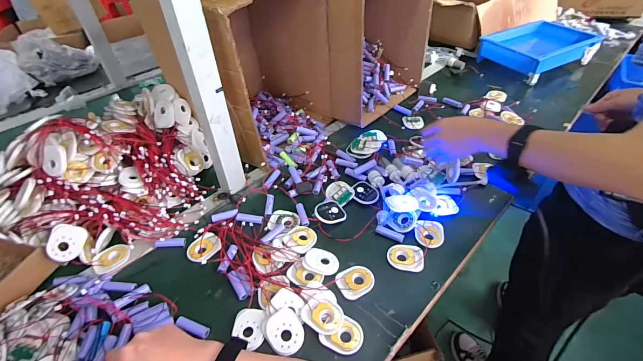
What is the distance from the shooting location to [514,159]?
0.47 meters

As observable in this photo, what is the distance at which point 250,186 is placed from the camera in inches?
25.87

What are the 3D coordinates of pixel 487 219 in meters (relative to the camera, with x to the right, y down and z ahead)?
(0.302, 0.070, 0.583)

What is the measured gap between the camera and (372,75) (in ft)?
2.86

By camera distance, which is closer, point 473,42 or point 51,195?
point 51,195

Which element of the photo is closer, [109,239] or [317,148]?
[109,239]

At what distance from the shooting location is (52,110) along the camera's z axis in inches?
38.20

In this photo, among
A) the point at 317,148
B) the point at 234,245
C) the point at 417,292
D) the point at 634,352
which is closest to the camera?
the point at 417,292

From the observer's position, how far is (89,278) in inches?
20.52

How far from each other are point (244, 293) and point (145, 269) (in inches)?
7.24

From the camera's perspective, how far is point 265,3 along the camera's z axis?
757 mm

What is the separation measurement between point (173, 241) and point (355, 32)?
0.54 meters

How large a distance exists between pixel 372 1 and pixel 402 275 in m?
0.76

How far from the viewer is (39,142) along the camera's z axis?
58.6 centimetres

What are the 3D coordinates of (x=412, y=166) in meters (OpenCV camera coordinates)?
(0.195, -0.031, 0.691)

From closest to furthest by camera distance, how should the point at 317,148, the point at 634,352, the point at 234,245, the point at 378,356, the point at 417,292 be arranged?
the point at 378,356, the point at 417,292, the point at 234,245, the point at 317,148, the point at 634,352

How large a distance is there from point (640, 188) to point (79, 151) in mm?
863

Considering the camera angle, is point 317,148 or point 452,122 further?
point 317,148

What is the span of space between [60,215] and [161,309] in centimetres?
24.9

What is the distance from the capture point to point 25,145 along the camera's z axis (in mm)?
587

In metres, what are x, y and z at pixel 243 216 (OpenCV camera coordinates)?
(-0.149, 0.069, 0.611)

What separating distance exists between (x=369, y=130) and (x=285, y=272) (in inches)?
16.62

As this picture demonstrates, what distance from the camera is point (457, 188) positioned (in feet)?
2.11
